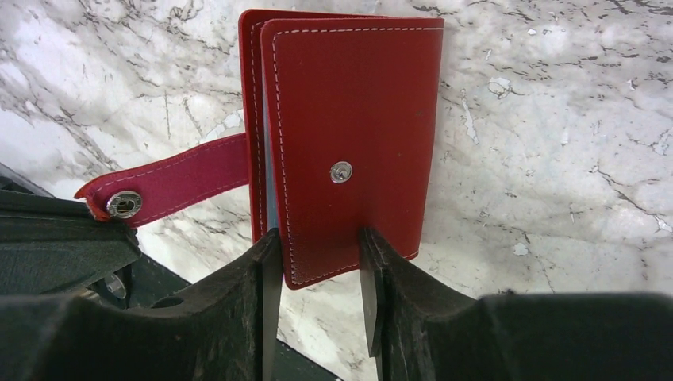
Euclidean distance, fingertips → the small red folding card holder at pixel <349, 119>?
About 53 millimeters
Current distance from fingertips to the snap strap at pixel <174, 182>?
About 64 millimeters
